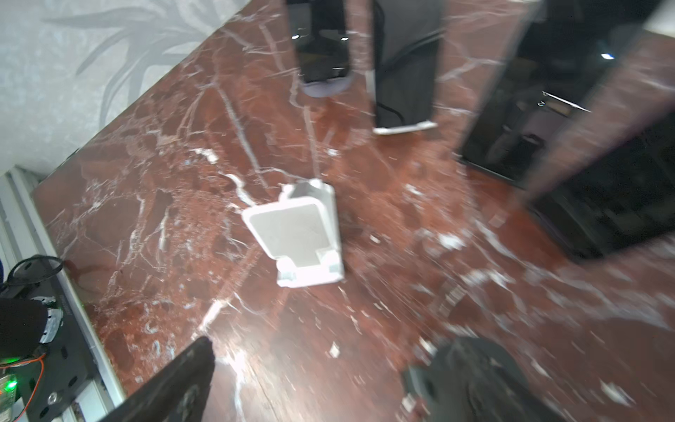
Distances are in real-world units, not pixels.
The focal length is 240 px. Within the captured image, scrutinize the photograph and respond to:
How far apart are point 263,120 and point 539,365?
40.6cm

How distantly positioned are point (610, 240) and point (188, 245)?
420 mm

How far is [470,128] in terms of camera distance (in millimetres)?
240

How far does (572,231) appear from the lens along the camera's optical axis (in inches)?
8.29

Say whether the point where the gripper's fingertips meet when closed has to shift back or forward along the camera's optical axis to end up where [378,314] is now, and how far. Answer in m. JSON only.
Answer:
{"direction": "forward", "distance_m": 0.142}

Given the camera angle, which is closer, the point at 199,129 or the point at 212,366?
the point at 212,366

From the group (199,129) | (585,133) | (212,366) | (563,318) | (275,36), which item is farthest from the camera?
(275,36)

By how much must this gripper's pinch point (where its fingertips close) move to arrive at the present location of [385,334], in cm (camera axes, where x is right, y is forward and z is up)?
(5.5, 13.5, -5.9)

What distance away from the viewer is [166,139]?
1.251ft

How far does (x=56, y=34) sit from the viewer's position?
1.256 ft

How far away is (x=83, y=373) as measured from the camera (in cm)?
25.7

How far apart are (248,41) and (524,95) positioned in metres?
0.443

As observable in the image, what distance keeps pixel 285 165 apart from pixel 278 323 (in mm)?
184

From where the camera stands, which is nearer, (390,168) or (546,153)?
(546,153)

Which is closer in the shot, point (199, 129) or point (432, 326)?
point (432, 326)

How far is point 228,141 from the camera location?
35.7cm

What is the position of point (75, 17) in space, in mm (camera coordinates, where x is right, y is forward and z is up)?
(-412, 387, 300)

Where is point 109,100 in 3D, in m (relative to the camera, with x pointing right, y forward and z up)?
(-0.434, 0.470, 0.210)

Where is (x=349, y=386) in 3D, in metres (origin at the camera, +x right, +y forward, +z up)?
(0.019, 0.219, -0.150)

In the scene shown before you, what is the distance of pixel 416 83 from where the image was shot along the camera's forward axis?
0.853 ft

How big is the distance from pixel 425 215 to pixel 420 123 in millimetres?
107

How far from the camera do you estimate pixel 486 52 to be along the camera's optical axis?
1.087ft

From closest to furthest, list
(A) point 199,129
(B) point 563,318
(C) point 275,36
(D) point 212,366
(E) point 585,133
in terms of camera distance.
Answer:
(D) point 212,366
(B) point 563,318
(E) point 585,133
(A) point 199,129
(C) point 275,36

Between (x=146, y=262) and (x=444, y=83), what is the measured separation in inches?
17.85

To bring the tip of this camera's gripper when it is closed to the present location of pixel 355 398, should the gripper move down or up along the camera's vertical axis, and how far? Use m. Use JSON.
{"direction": "down", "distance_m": 0.107}

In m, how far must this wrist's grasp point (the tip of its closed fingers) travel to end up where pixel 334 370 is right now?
0.159

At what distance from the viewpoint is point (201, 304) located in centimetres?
27.2
